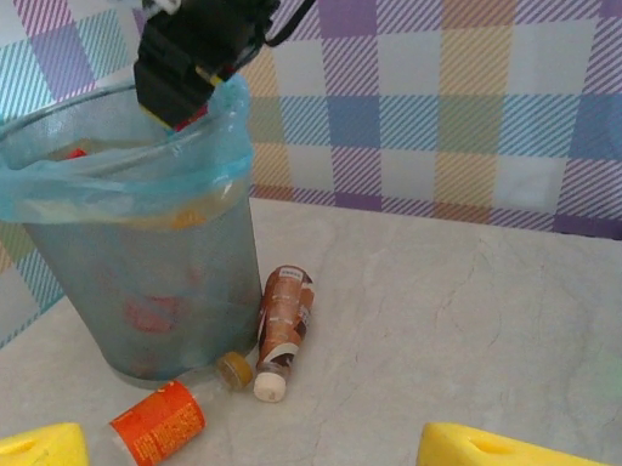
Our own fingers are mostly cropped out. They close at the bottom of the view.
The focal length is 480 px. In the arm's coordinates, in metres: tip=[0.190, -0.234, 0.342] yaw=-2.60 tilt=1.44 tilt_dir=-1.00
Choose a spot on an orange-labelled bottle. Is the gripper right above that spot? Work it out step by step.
Orange-labelled bottle: pixel (159, 426)
Spot straight below the gripper: below the picture
Offset right in the picture ≈ -0.134 m
Offset up in the picture ≈ 0.225 m
Picture right, in the arm's axes = (cos(yaw), sin(yaw)) = (cos(-2.60), sin(-2.60)) = (-0.857, -0.516)
Picture up, in the arm's axes = (-sin(yaw), cos(yaw)) = (0.516, -0.857)
Move = offset right * picture right + offset up * picture up = -0.134 * (-0.857, -0.516) + 0.225 * (0.516, -0.857) = (0.231, -0.124) m
New position = tip + move = (0.190, -0.234) + (0.231, -0.124) = (0.421, -0.358) m
Length of the move = sqrt(0.231^2 + (-0.124)^2) = 0.262 m
Lined up (within 0.02 m)? 0.262 >= 0.02, so no
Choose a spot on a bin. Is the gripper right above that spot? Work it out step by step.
Bin: pixel (135, 255)
Spot straight below the gripper: below the picture
Offset right in the picture ≈ -0.122 m
Offset up in the picture ≈ 0.290 m
Picture right, in the arm's axes = (cos(yaw), sin(yaw)) = (cos(-2.60), sin(-2.60)) = (-0.857, -0.516)
Picture up, in the arm's axes = (-sin(yaw), cos(yaw)) = (0.516, -0.857)
Move = offset right * picture right + offset up * picture up = -0.122 * (-0.857, -0.516) + 0.290 * (0.516, -0.857) = (0.254, -0.186) m
New position = tip + move = (0.190, -0.234) + (0.254, -0.186) = (0.444, -0.420) m
Length of the move = sqrt(0.254^2 + (-0.186)^2) = 0.315 m
Lined up (within 0.02 m)? 0.315 >= 0.02, so no
